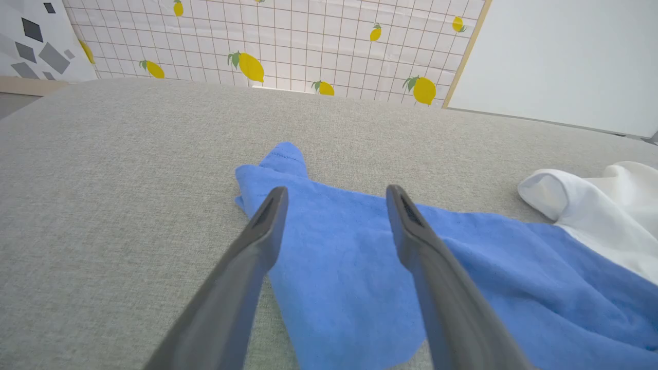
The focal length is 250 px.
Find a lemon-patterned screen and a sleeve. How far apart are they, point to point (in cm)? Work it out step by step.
Lemon-patterned screen: at (288, 41), depth ≈ 78.0 cm
Sleeve: at (339, 267), depth ≈ 15.7 cm
Difference across the image ≈ 49.5 cm
Depth difference = 78.0 − 15.7 = 62.3 cm
Distance = √(difference across the image² + depth difference²) = √(49.5² + 62.3²) = 79.6 cm
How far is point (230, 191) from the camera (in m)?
0.204
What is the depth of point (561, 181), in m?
0.198
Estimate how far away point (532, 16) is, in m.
0.838
